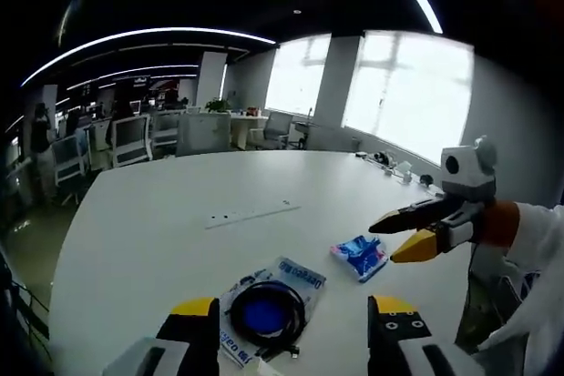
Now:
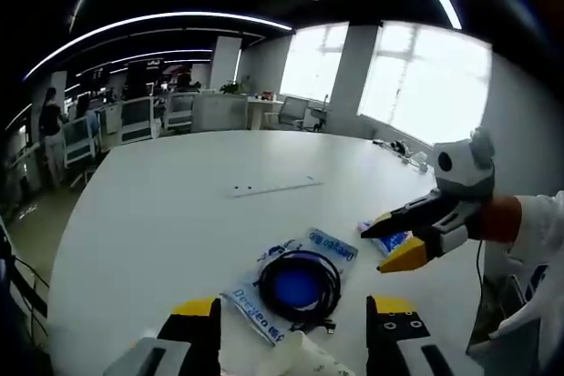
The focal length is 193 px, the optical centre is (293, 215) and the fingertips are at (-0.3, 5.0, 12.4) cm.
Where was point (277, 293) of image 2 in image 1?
[246, 321]
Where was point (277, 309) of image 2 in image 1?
[246, 336]
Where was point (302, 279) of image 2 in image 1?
[269, 308]
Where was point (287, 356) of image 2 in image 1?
out of view
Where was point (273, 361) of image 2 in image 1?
out of view
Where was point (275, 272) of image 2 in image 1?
[245, 302]
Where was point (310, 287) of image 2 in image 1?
[276, 315]
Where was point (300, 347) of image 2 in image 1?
[256, 372]
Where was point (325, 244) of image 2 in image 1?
[294, 273]
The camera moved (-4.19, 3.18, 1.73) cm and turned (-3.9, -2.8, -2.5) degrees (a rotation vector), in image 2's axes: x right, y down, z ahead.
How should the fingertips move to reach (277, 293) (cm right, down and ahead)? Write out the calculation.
In image 1: (246, 321)
Lens distortion: too large to triangulate
Depth ≈ 24.1 cm
Right of the camera ≈ -2.2 cm
Down from the camera ≈ 10.4 cm
Offset = (right, down, depth) - fingertips = (-2.2, 10.4, 24.1) - (-0.3, 5.0, 12.4) = (-1.9, 5.4, 11.7) cm
Would closing now pinch that exact spot? no
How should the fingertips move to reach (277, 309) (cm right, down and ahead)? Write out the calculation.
In image 1: (246, 336)
Lens distortion: too large to triangulate
Depth ≈ 22.0 cm
Right of the camera ≈ -2.0 cm
Down from the camera ≈ 11.9 cm
Offset = (right, down, depth) - fingertips = (-2.0, 11.9, 22.0) - (-0.3, 5.0, 12.4) = (-1.7, 6.9, 9.6) cm
Would closing now pinch that exact spot? no
